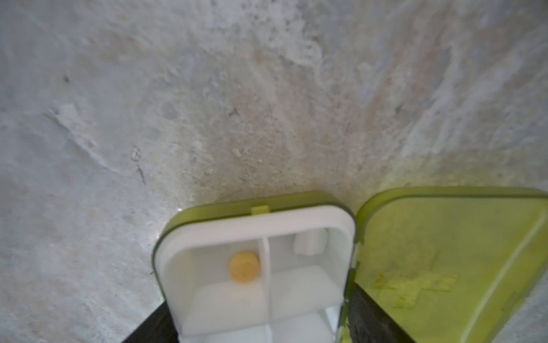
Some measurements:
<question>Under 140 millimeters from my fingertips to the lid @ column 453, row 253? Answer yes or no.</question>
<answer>yes</answer>
